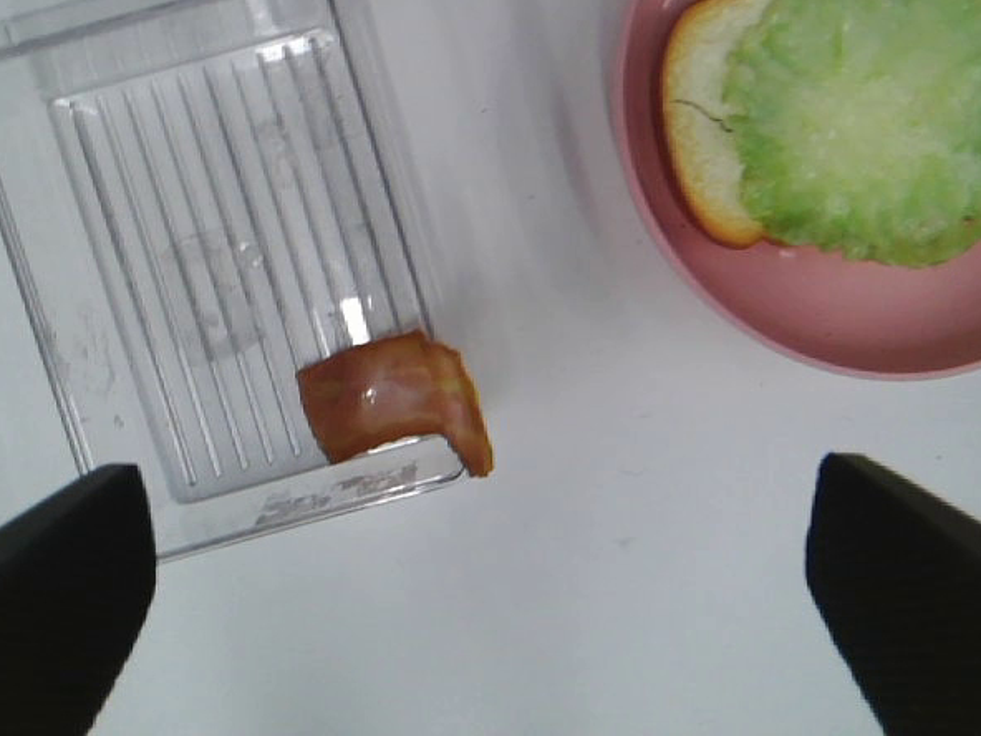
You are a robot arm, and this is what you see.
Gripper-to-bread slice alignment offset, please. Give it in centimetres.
right by 9.0, up by 6.0
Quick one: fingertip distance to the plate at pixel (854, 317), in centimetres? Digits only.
25.7
